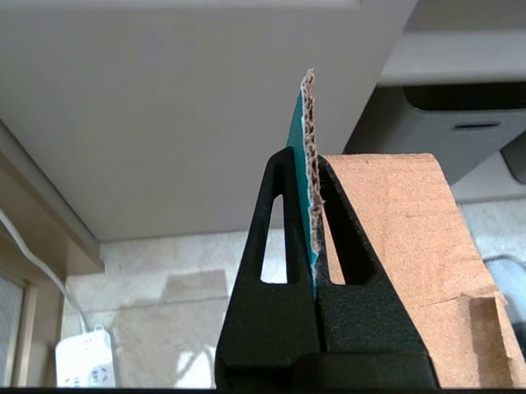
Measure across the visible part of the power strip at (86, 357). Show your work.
Actual size ≈ 9.2 cm
Opposite edges: (56, 359), (112, 356)
Size in the image = sqrt((112 - 56)^2 + (359 - 356)^2) = 56 px
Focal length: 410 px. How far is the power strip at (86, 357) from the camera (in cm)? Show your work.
Distance = focal length * actual size / size in the image = 410 * 9.2 / 56 = 67.4 cm
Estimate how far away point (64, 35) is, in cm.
33.3
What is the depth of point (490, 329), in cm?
11.6
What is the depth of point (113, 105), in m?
0.422
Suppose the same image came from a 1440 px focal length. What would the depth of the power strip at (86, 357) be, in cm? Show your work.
Distance = focal length * actual size / size in the image = 1440 * 9.2 / 56 = 236.6 cm
